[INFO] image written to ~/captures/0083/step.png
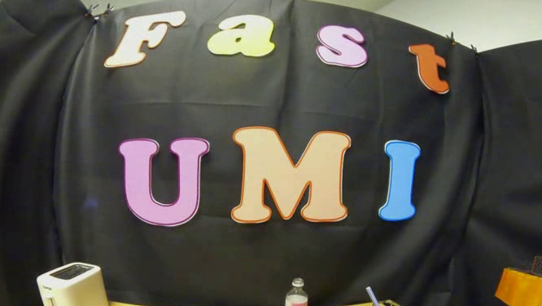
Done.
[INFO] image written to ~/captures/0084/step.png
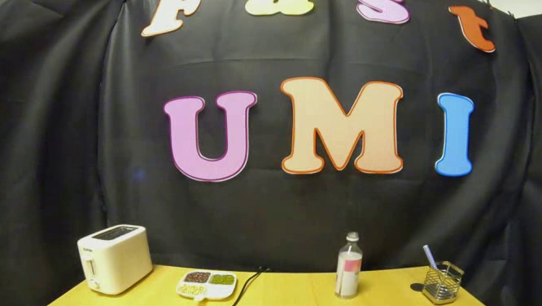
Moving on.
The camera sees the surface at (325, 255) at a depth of 700 mm.
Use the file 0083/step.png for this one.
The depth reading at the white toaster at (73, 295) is 412 mm.
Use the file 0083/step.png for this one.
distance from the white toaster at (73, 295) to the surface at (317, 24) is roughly 1215 mm
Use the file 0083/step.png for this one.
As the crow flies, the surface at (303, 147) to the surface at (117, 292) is 839 mm.
